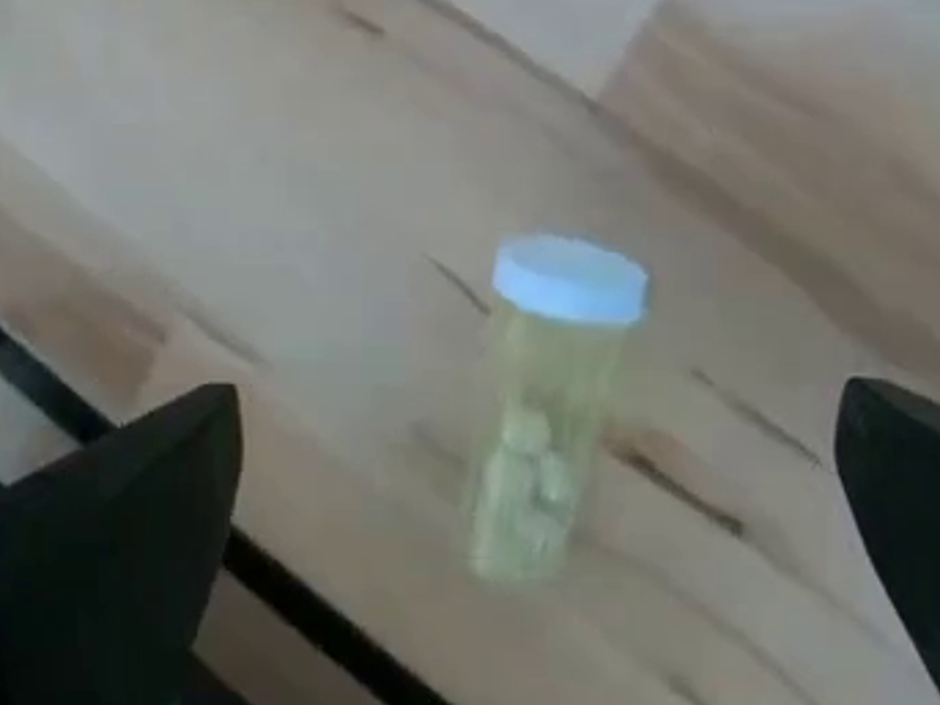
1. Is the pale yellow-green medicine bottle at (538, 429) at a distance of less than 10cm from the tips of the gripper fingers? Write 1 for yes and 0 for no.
1
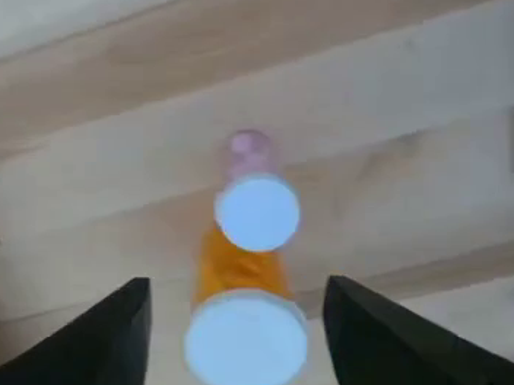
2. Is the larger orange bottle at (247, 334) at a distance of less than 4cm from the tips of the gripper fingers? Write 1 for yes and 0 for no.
0
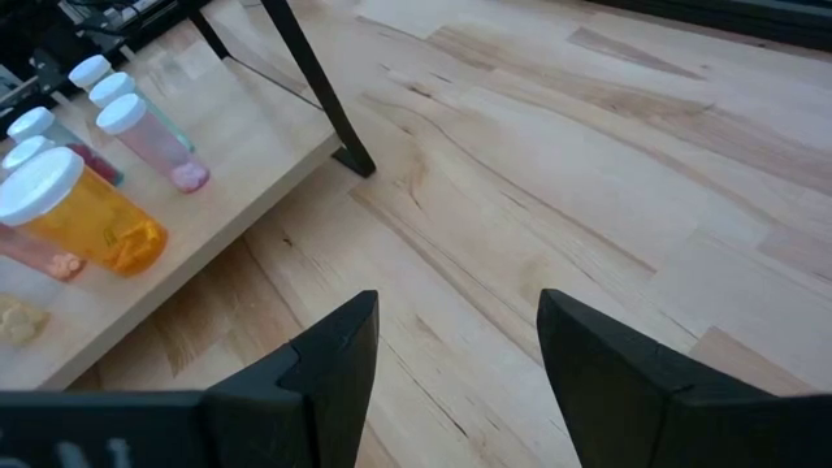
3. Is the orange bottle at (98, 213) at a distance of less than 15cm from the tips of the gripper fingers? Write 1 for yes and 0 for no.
0
